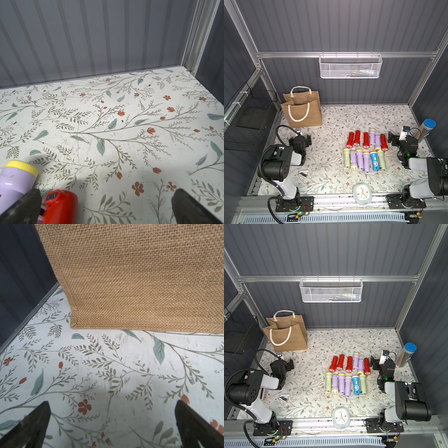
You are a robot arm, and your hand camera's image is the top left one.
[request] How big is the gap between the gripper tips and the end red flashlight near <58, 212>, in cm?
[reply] approximately 9.5 centimetres
